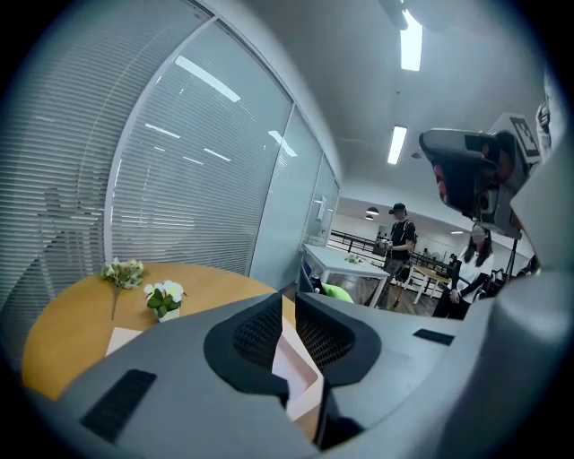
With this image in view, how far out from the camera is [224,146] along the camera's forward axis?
80.8 cm

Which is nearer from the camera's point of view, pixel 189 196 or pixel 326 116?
pixel 189 196

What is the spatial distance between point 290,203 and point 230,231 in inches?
36.12

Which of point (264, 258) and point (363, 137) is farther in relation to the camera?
point (363, 137)

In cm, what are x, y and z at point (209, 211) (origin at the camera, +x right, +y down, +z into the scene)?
(-53.4, -12.2, 85.3)

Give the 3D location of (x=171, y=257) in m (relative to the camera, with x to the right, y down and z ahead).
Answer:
(-0.713, 0.180, 0.679)

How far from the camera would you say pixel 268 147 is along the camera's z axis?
3.789 feet

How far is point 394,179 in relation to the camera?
359.8 cm

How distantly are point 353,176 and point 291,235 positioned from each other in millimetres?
3677

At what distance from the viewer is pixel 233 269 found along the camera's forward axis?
1158 mm

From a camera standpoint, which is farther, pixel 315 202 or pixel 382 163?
pixel 382 163

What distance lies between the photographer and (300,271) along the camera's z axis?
109.8 cm

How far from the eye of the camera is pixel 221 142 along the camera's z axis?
77.8 centimetres

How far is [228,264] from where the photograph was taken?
3.578 ft

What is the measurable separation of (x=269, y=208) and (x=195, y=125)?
3.213ft

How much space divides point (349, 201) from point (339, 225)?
1.512 metres

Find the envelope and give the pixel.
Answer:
(304, 369)

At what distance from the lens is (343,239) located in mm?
4864
